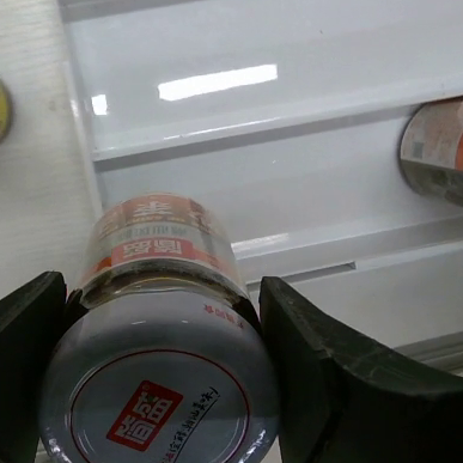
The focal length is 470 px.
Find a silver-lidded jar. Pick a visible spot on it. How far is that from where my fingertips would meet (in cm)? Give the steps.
Where the fingertips would meet: at (161, 286), depth ~ 14.9 cm
Silver-lidded jar: at (159, 410), depth ~ 11.1 cm
Ahead = object depth - fingertip depth = 11.1 - 14.9 = -3.8 cm
Right of the fingertips ~ 0.1 cm
Down from the fingertips ~ 2.5 cm
Straight-line distance = sqrt(ahead**2 + right**2 + down**2) = sqrt((-3.8)**2 + 0.1**2 + 2.5**2) = 4.5 cm
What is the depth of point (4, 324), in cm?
10.0
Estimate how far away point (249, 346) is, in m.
0.108
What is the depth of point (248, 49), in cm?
25.9
